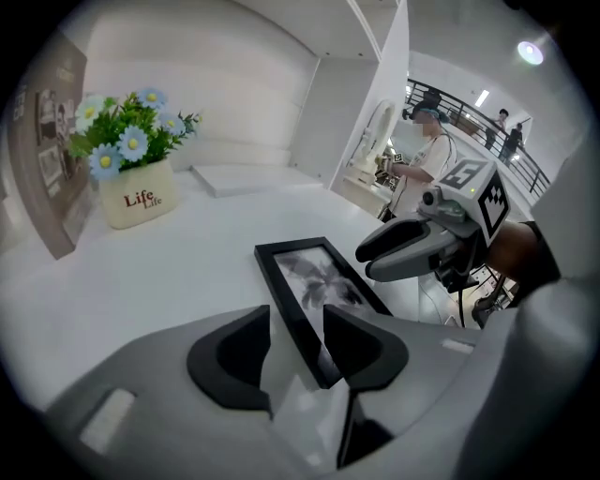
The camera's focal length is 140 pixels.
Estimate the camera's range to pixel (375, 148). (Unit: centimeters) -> Approx. 139.3 centimeters
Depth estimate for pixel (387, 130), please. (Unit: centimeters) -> Approx. 125.3 centimeters
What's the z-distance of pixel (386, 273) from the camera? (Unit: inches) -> Approx. 5.2 inches
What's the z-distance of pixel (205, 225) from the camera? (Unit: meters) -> Approx. 0.182 meters
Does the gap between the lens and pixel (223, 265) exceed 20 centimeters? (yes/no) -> No
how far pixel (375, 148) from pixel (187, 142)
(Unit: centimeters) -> Approx. 182.2 centimeters
